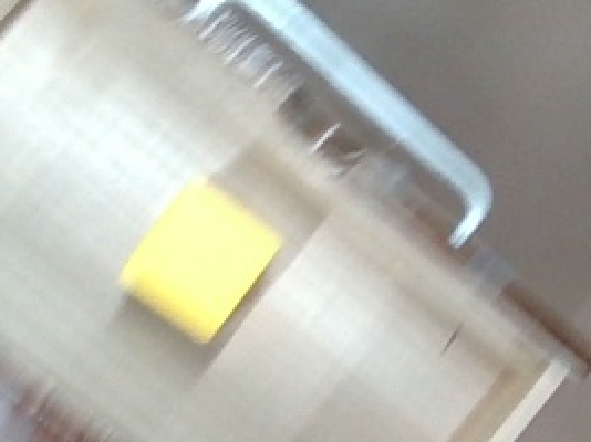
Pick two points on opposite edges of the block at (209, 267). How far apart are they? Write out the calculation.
Real size ≈ 5.6 cm
Opposite edges: (152, 226), (247, 295)
Size in the image = sqrt((247 - 152)^2 + (295 - 226)^2) = 117 px
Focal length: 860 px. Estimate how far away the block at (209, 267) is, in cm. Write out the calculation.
Depth = focal length * real size / size in the image = 860 * 5.6 / 117 = 41.2 cm
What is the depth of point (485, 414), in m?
0.431
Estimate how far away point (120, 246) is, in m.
0.429
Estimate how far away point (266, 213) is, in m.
0.438
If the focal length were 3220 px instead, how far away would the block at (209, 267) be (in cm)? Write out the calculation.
Depth = focal length * real size / size in the image = 3220 * 5.6 / 117 = 154.1 cm
